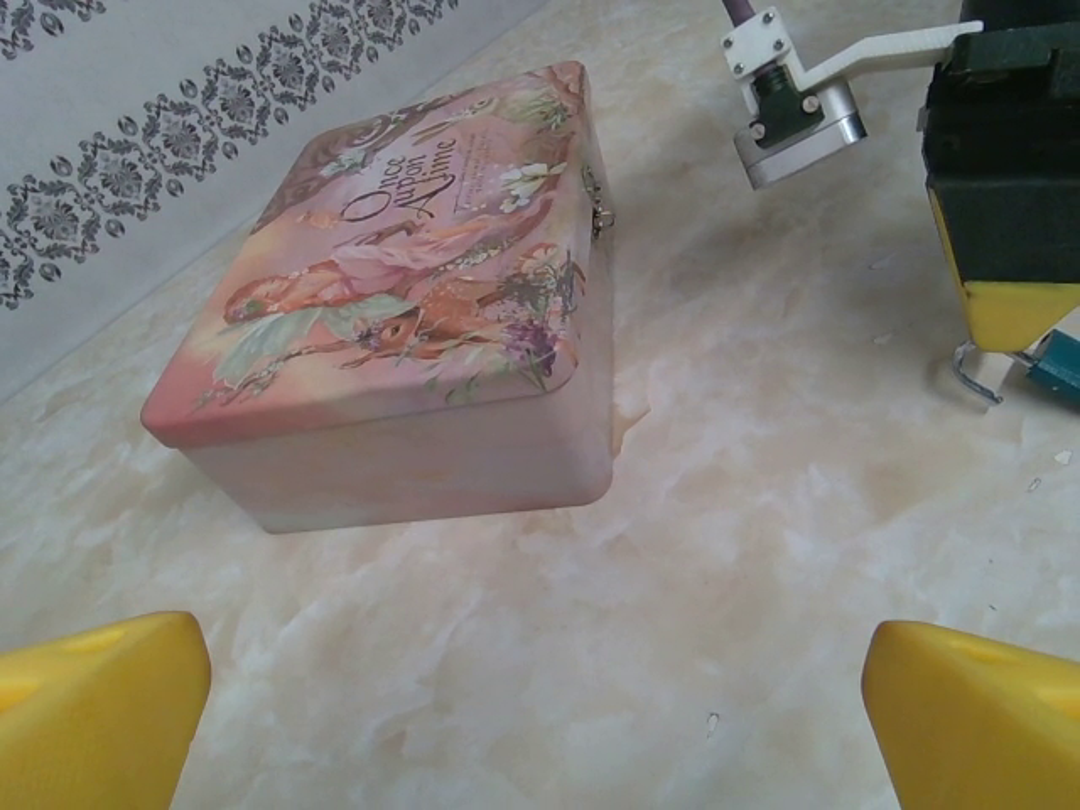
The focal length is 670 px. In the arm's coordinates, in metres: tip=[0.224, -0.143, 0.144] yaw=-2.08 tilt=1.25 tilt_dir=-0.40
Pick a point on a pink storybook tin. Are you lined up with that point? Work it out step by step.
Pink storybook tin: at (395, 358)
Spot straight below the gripper: below the image
Offset right in the image ≈ -0.066 m
Offset up in the image ≈ 0.136 m
Image right, in the arm's axes = (cos(yaw), sin(yaw)) = (cos(-2.08), sin(-2.08)) = (-0.487, -0.873)
Image up, in the arm's axes = (-sin(yaw), cos(yaw)) = (0.873, -0.487)
Move = offset right × image right + offset up × image up = -0.066 × (-0.487, -0.873) + 0.136 × (0.873, -0.487) = (0.151, -0.009) m
New position = tip + move = (0.224, -0.143) + (0.151, -0.009) = (0.375, -0.152) m
Length of the move = √(0.151² + (-0.009)²) = 0.151 m
Lined up (within 0.02 m)? 0.151 ≥ 0.02, so no
